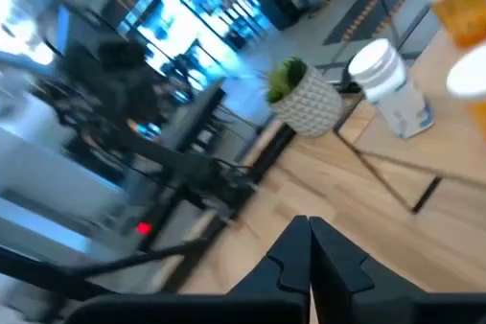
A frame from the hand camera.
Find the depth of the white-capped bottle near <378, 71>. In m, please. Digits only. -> 0.26
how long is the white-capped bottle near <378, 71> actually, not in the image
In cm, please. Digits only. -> 9
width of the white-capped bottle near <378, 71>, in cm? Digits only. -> 3
